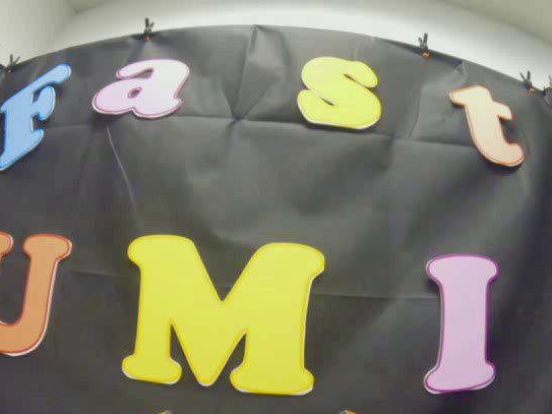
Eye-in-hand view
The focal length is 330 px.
Query: Am I right that point (227,167) is closer to the camera than point (182,280), or not?
Result: no
Query: Estimate how far from the lens point (37,208) is. (in centimeters) Leave out the unit.
Result: 55.8
Query: Depth to point (509,386), please. (in centimeters) Leave out the unit.
Result: 46.7
Query: Let me know the depth of point (135,106). (in centimeters) Leave out the unit.
Result: 66.3
Query: Depth to point (85,225), please. (in centimeters) Leave out the unit.
Result: 55.3
